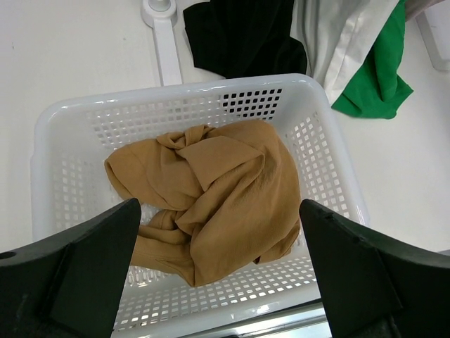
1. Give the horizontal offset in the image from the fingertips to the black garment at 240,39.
Should be 20 millimetres right.
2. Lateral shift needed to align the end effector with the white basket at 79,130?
Around 178 millimetres left.
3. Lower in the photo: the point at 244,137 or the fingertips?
In the photo, the fingertips appear lower than the point at 244,137.
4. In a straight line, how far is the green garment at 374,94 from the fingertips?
Roughly 445 millimetres.
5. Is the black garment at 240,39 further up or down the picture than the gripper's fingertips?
In the picture, the black garment at 240,39 appears further up.
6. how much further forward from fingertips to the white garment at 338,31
321 millimetres forward.
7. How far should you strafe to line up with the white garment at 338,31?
It comes to 160 millimetres right.
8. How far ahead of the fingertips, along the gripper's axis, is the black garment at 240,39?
313 millimetres in the pointing direction.
